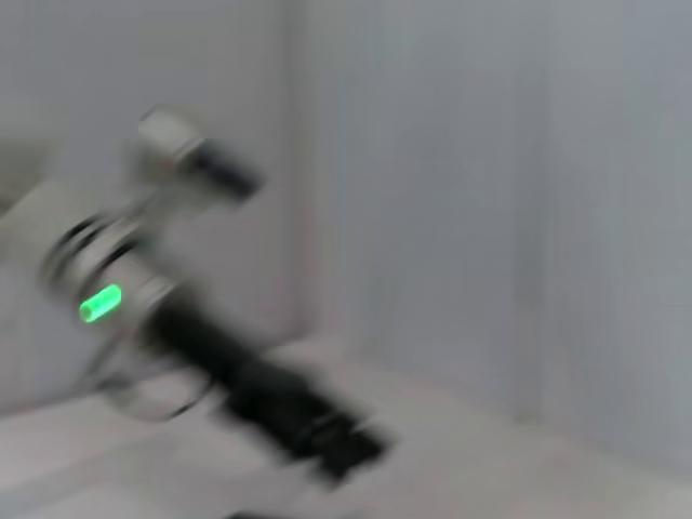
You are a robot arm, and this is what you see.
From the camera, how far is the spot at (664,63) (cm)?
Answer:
52.0 centimeters
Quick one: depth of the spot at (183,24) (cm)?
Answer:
71.2 centimeters
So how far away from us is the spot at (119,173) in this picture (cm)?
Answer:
71.1 centimeters
